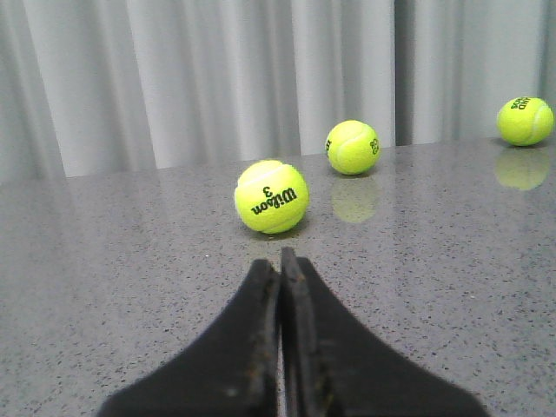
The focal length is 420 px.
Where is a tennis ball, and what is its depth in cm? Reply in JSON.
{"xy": [271, 195], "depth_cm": 36.7}
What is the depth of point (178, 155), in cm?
67.9
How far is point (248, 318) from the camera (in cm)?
8.6
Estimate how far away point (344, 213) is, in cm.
43.0
